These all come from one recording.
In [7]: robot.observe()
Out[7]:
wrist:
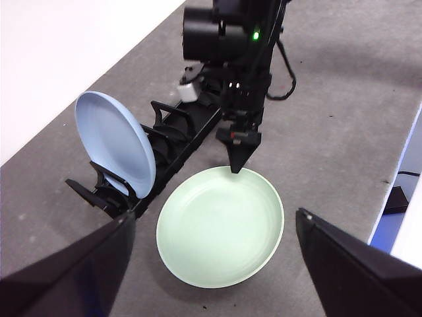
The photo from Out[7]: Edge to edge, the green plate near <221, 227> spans 199 mm.
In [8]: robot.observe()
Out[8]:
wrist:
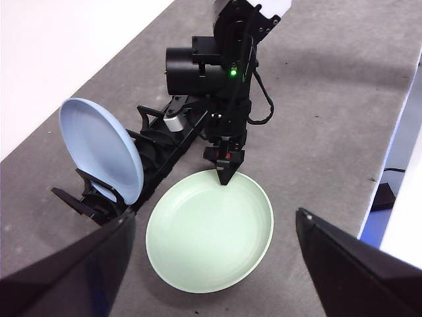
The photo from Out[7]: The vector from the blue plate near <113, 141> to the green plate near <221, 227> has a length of 252 mm.
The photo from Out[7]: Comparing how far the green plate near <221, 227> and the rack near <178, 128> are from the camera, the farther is the rack.
